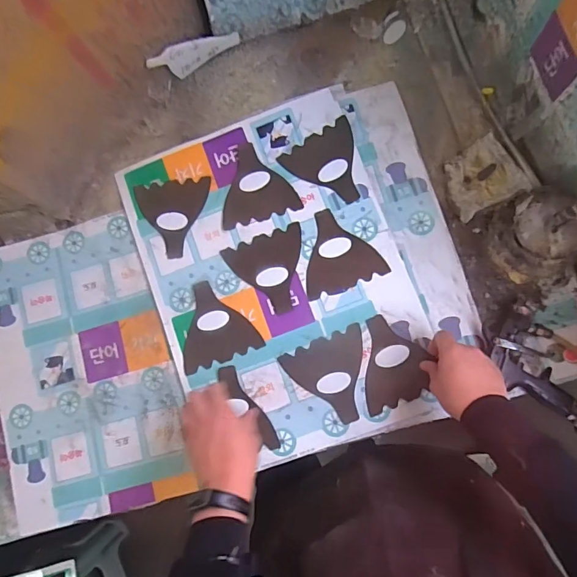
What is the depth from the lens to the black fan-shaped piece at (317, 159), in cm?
65.0
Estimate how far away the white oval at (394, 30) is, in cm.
67.8
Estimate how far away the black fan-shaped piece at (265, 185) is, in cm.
65.7
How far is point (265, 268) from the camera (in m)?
0.637
